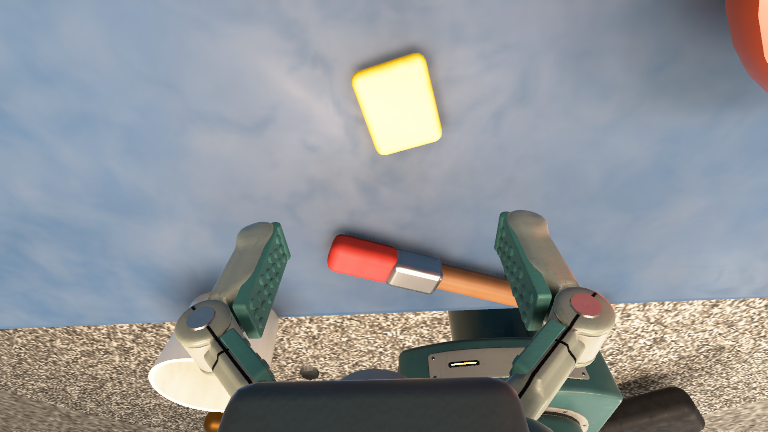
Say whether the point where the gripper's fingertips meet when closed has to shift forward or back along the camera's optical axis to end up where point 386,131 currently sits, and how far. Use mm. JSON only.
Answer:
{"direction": "forward", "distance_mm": 79}

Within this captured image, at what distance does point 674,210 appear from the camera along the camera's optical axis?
24.6 cm

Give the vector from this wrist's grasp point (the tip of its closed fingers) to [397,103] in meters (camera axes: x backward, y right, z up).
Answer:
(-0.069, 0.005, 0.065)

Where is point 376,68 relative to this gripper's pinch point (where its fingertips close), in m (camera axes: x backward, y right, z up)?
(-0.060, -0.006, 0.080)

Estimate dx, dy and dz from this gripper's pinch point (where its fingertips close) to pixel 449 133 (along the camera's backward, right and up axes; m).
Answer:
(-0.091, 0.037, 0.054)

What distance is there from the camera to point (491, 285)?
0.275m

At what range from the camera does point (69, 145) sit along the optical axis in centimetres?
21.8

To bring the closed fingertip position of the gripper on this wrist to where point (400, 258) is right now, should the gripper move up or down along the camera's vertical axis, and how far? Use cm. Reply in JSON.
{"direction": "down", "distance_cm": 2.5}

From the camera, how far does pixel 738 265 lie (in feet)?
0.917

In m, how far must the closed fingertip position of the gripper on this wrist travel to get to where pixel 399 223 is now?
0.136

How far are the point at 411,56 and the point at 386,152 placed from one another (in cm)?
5.3

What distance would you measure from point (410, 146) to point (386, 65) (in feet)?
0.152

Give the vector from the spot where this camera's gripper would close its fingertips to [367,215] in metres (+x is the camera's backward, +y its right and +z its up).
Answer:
(-0.131, -0.014, 0.006)

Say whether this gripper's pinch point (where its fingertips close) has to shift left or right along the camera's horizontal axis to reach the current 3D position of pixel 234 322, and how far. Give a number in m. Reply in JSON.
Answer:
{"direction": "left", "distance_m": 0.040}

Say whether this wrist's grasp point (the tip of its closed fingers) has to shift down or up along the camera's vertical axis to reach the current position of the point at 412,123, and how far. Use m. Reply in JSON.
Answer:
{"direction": "up", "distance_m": 0.056}

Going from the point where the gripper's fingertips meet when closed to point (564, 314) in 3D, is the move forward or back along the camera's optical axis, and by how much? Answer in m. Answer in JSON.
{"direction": "back", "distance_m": 0.038}

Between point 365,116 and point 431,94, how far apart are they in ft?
0.121

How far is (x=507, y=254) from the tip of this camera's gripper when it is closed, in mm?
38

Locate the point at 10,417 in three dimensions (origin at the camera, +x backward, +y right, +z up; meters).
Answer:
(-2.540, -2.652, -1.431)

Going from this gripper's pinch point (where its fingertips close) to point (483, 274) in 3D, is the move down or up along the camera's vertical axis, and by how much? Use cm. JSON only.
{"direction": "down", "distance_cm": 4.0}
